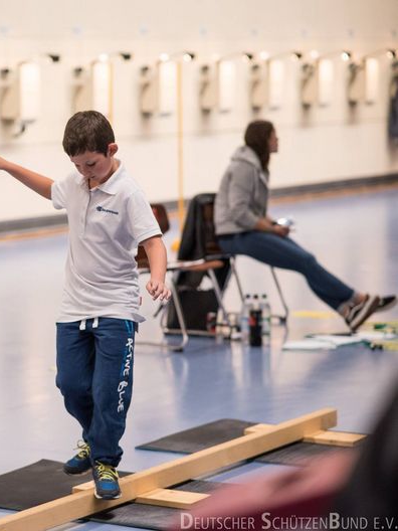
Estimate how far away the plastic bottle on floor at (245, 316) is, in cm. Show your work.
Edge pixels: (247, 294), (242, 339)
Real span ≈ 30.3 cm
Span in the image = √((247 - 242)² + (339 - 294)²) = 45 px
Focal length ≈ 2040 px
Depth = focal length × real span / span in the image = 2040 × 30.3 / 45 = 1373.6 cm
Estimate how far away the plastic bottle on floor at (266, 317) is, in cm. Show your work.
Edge pixels: (264, 293), (268, 336)
Real span ≈ 28.9 cm
Span in the image = √((268 - 264)² + (336 - 293)²) = 43 px
Depth = focal length × real span / span in the image = 2040 × 28.9 / 43 = 1371.1 cm
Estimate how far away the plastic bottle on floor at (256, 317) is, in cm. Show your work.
Edge pixels: (255, 294), (255, 347)
Real span ≈ 34.0 cm
Span in the image = 347 - 294 = 53 px
Depth = focal length × real span / span in the image = 2040 × 34.0 / 53 = 1308.7 cm
